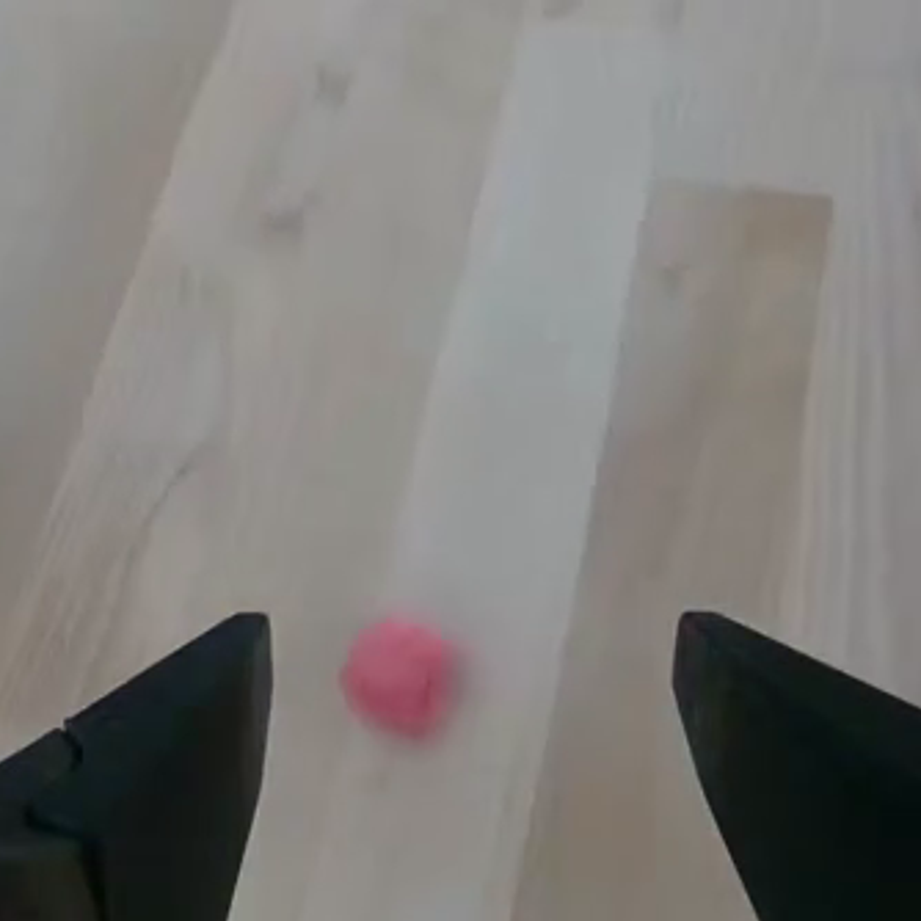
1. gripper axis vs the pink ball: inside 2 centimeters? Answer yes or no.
no
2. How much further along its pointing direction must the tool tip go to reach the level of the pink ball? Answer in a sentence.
The pink ball lies ahead of the gripper tips, along the gripper axis, by 7.6 centimeters.
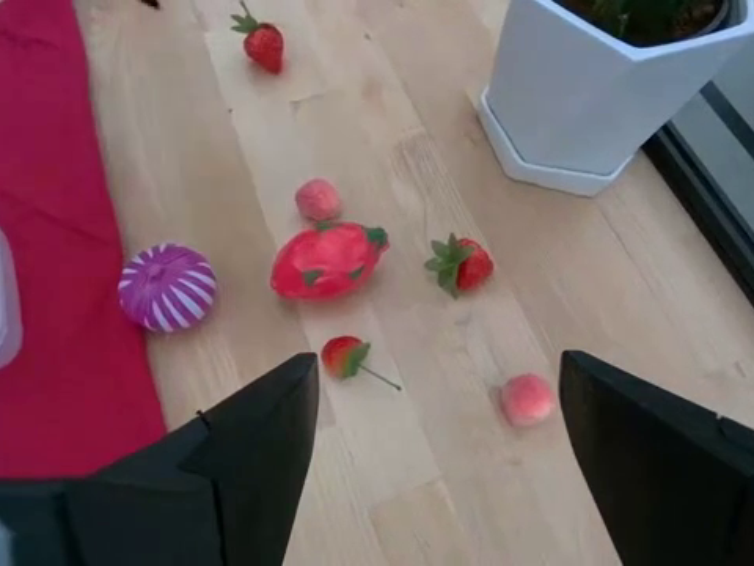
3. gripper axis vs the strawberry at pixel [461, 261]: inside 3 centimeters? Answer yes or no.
no
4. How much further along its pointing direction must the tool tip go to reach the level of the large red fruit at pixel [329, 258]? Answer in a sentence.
The large red fruit at pixel [329, 258] lies ahead of the gripper tips, along the gripper axis, by 19.6 centimeters.
